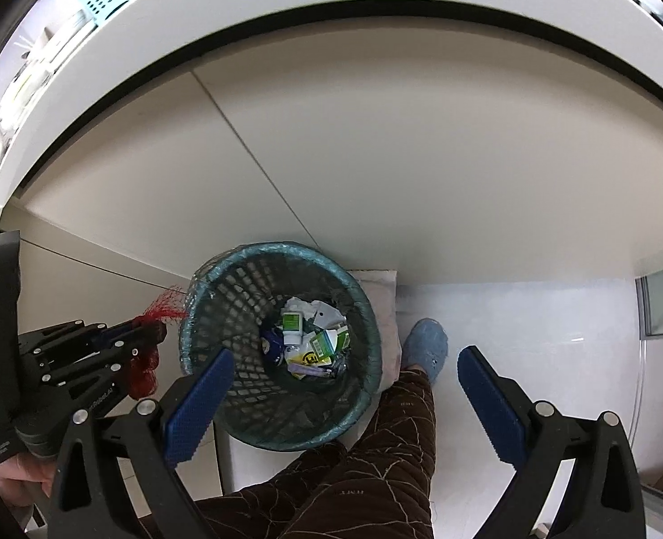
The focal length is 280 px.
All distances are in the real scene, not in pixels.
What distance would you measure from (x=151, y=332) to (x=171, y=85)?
170 mm

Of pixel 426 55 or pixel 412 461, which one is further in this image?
pixel 412 461

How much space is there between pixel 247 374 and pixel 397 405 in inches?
12.11

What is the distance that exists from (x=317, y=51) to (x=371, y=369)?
0.308 meters

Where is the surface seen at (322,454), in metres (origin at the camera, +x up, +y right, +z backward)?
(-0.469, -0.031, -0.590)

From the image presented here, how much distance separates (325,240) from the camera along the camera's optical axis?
1.281 ft

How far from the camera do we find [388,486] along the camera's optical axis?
10.14 inches

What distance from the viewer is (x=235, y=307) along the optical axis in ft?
1.435

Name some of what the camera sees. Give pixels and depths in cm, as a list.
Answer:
- worktop (387,49): 10.2 cm
- green carton (322,345): 53.7 cm
- pale floor (544,322): 68.1 cm

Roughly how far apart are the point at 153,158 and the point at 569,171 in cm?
35.8

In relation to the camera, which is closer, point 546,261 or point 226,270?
point 226,270

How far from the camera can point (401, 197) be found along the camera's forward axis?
256 millimetres

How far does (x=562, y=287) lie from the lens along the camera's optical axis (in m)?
0.685

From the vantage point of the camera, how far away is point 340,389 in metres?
0.393

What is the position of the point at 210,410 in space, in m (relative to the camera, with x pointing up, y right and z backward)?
(-0.049, -0.043, -0.082)

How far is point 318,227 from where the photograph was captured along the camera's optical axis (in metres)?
0.342

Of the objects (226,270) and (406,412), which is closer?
(226,270)

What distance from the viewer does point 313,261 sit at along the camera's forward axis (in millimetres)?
348
